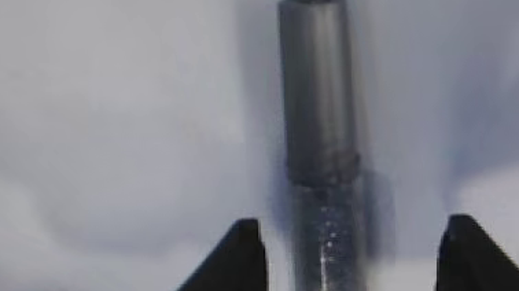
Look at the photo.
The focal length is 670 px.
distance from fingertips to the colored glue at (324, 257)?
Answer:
Roughly 0.9 cm.
